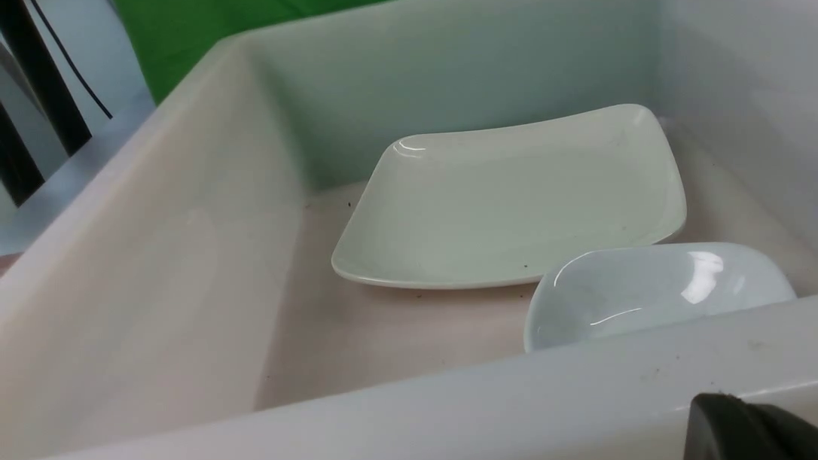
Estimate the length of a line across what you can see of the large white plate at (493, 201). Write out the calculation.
True span ≈ 23.2 cm
Edge pixels: (345, 227), (679, 178)
Span in pixels = √((679 - 345)² + (227 - 178)²) = 338 px
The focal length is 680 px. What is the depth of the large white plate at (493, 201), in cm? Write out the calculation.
Distance from the camera = focal length · true span / span in pixels = 680 · 23.2 / 338 = 46.7 cm
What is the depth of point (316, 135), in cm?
58.8
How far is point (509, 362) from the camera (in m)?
0.156
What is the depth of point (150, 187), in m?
0.329
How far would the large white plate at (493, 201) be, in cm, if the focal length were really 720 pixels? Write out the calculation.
Distance from the camera = focal length · true span / span in pixels = 720 · 23.2 / 338 = 49.4 cm
